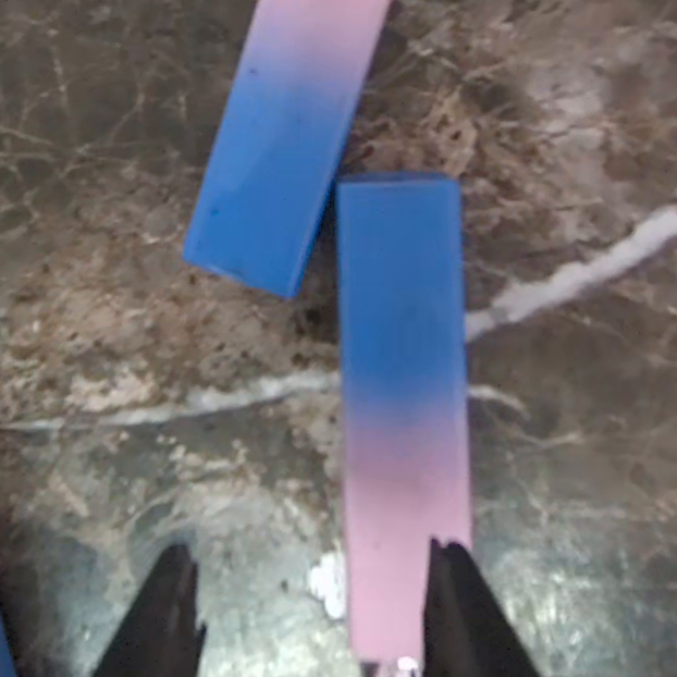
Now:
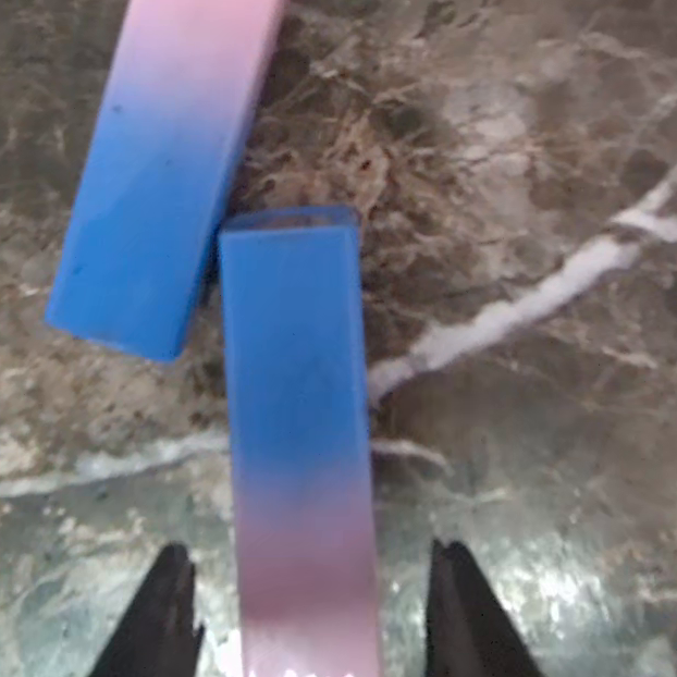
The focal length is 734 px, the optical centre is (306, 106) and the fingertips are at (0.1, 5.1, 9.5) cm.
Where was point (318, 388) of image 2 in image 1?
[421, 329]
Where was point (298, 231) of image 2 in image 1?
[411, 184]
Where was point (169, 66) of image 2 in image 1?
[301, 35]
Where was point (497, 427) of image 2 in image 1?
[570, 376]
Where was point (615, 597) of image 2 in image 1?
[675, 536]
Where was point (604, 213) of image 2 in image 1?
[672, 185]
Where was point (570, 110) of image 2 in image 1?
[643, 90]
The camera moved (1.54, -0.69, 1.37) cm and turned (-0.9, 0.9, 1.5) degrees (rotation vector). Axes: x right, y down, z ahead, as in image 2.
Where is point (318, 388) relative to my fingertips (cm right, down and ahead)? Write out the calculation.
Same point in image 1: (421, 329)
Lens distortion: small
Corrected for the turn = (421, 329) rotated by (0.9, -0.9, -1.5) degrees = (414, 313)
Shift in x = 414 - 318 = 96 px
Pixels from centre = 414 - 306 = 108 px
Depth = (focal length · move right - pixels from centre · move ahead) / shift = (734 · 1.54 - 108 · 1.37) / 96 = (1130.36 - 147.96) / 96 = 982.4 / 96 = 10.2 cm
Right of the camera ≈ 0.2 cm
Down from the camera ≈ 3.6 cm
Offset = (right, down, depth) - fingertips = (0.2, 3.6, 10.2) - (0.1, 5.1, 9.5) = (0.1, -1.5, 0.7) cm
Is that point where the fingertips would close? maybe
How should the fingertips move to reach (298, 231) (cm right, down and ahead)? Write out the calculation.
Same point in image 1: (411, 184)
Lens distortion: small
Corrected for the turn = (411, 184) rotated by (0.9, -0.9, -1.5) degrees = (401, 170)
Shift in x = 401 - 298 = 103 px
Pixels from centre = 401 - 306 = 95 px
Depth = (focal length · move right - pixels from centre · move ahead) / shift = (734 · 1.54 - 95 · 1.37) / 103 = (1130.36 - 130.15) / 103 = 1000.21 / 103 = 9.7 cm
Right of the camera ≈ -0.1 cm
Down from the camera ≈ 1.5 cm
Offset = (right, down, depth) - fingertips = (-0.1, 1.5, 9.7) - (0.1, 5.1, 9.5) = (-0.2, -3.6, 0.2) cm
Is that point where the fingertips would close? no
